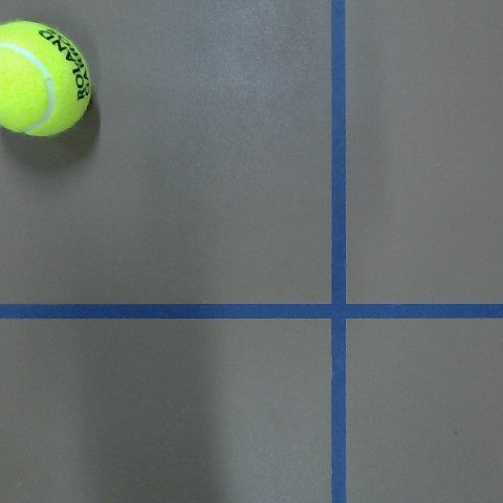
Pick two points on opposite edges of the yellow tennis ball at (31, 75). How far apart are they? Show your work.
Physical size ≈ 6.5 cm
Opposite edges: (18, 131), (44, 25)
Size in pixels = √((44 − 18)² + (131 − 25)²) = 109 px
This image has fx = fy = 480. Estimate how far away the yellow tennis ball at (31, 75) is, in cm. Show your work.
Distance = focal length × physical size ÷ size in pixels = 480 × 6.5 ÷ 109 = 28.6 cm
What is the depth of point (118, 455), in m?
0.331
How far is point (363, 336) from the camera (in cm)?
33.9
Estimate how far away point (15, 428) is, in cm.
32.9
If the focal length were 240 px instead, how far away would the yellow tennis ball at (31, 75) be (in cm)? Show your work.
Distance = focal length × physical size ÷ size in pixels = 240 × 6.5 ÷ 109 = 14.3 cm
